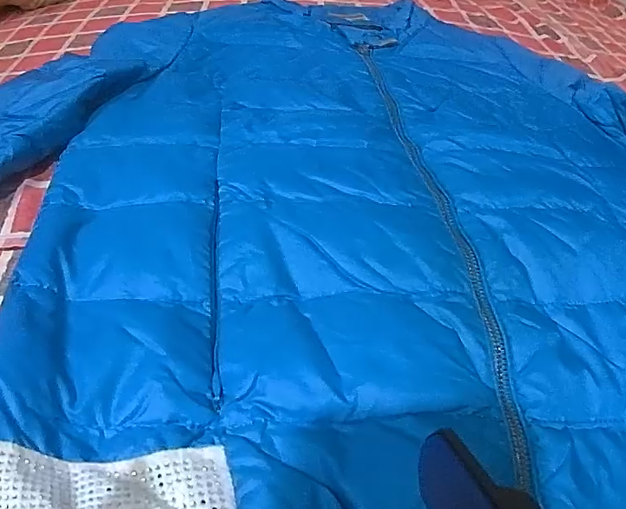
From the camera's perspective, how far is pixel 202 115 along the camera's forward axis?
13.88 inches

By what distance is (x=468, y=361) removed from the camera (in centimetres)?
22.5

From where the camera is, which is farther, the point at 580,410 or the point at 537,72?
the point at 537,72

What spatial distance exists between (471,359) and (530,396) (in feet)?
0.11

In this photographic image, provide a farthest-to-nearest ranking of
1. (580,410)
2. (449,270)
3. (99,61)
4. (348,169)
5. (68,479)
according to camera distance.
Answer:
1. (99,61)
2. (348,169)
3. (449,270)
4. (580,410)
5. (68,479)

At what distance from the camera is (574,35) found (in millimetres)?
643

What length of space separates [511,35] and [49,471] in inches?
25.79

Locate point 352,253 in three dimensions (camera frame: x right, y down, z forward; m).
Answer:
(0.019, -0.001, 0.259)

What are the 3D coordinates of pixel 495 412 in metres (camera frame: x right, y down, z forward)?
(0.079, 0.064, 0.211)

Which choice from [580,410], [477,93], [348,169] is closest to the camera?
[580,410]

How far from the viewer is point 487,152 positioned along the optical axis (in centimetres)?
34.7

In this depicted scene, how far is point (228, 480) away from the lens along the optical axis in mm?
172

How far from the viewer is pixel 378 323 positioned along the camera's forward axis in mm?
232

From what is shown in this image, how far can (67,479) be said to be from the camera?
0.524 ft

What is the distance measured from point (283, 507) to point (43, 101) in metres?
0.31

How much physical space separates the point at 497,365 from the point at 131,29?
1.372 feet

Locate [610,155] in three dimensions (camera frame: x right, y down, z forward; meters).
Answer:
(0.249, -0.083, 0.389)

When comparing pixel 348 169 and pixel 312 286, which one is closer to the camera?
pixel 312 286

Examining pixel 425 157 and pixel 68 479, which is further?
pixel 425 157

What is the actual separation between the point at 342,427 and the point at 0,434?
0.13 m

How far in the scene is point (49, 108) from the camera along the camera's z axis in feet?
1.07

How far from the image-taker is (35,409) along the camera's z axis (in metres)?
0.17

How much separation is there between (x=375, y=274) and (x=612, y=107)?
34.1 cm
